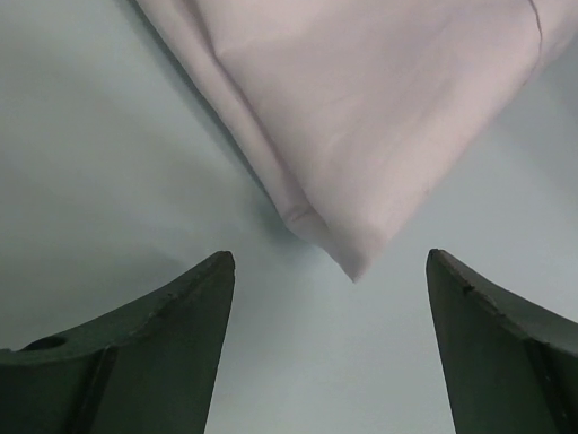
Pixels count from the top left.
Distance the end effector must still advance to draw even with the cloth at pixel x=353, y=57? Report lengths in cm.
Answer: 7.7
